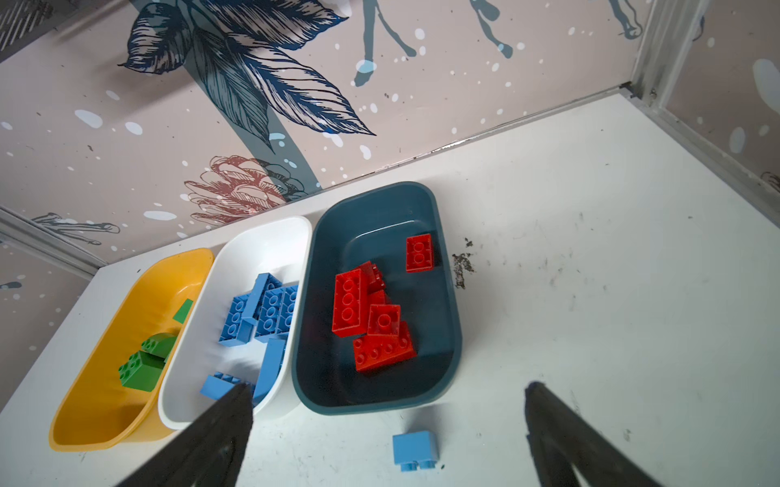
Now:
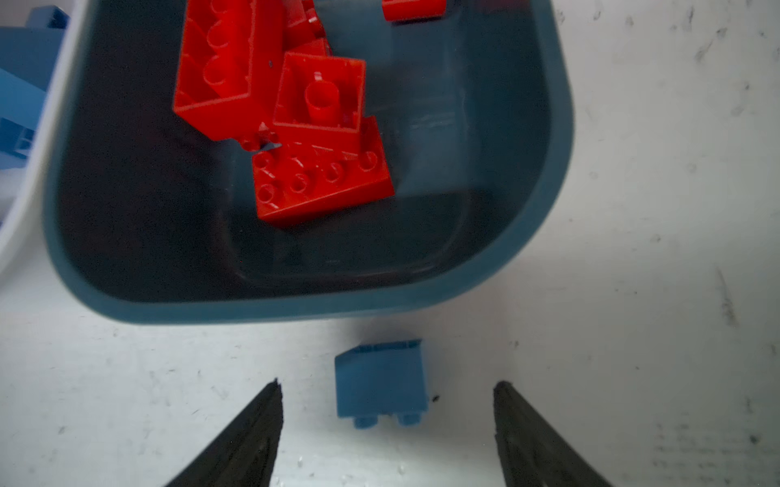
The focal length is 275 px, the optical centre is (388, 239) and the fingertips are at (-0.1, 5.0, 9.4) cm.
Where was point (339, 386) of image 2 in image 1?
[395, 449]
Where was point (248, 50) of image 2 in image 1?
[358, 306]
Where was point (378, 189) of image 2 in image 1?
[408, 354]
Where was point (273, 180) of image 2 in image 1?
[363, 352]
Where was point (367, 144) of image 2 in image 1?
[402, 336]
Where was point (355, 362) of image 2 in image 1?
[401, 437]
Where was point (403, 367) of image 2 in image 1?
[423, 438]
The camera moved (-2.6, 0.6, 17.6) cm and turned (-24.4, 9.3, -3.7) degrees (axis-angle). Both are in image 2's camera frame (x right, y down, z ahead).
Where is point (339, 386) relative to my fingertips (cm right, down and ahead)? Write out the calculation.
Match in image 1: (395, 449)
Lens distortion: small, but non-square pixels can throw off triangulation
Depth ≈ 9.5 cm
Right of the camera ≈ -1.7 cm
Down from the camera ≈ 4.8 cm
Offset = (right, down, depth) - fingertips = (-1.7, 4.8, 9.5) - (-0.1, 5.0, 9.4) = (-1.6, -0.2, 0.1) cm
If I closed now, would that point be between the fingertips? yes
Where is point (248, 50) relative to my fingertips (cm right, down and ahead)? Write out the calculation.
Match in image 1: (358, 306)
Lens distortion: small, but non-square pixels can throw off triangulation
Depth ≈ 10.7 cm
Right of the camera ≈ -5.5 cm
Down from the camera ≈ -6.9 cm
Offset = (right, down, depth) - fingertips = (-5.5, -6.9, 10.7) - (-0.1, 5.0, 9.4) = (-5.4, -11.9, 1.3) cm
If I closed now, would that point be between the fingertips? no
